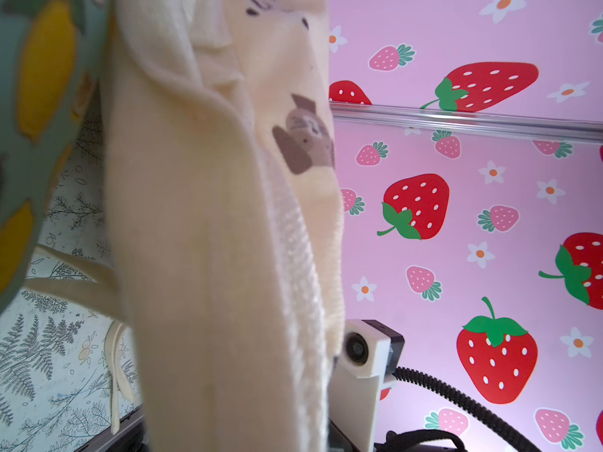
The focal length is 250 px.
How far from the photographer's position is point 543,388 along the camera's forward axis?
2.054ft

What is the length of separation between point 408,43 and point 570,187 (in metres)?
0.538

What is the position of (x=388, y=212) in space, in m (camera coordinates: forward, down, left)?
(0.724, -0.034, -0.234)

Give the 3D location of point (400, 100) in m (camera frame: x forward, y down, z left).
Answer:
(0.720, -0.316, -0.260)

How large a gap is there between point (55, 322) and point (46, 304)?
2.2 centimetres

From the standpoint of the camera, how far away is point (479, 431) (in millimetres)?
619

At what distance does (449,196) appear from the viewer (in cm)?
72.0

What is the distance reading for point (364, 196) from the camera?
2.415ft

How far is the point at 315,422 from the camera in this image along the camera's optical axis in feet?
0.217

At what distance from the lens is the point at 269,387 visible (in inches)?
2.54

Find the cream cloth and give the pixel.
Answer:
[197,234]

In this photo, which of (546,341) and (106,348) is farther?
(546,341)

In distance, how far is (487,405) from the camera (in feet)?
2.057

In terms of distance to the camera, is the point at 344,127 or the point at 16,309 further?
the point at 344,127

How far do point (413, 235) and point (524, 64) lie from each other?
0.394 meters

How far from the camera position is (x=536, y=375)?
0.631 m

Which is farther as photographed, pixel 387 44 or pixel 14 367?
pixel 387 44

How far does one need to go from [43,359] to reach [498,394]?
0.852m
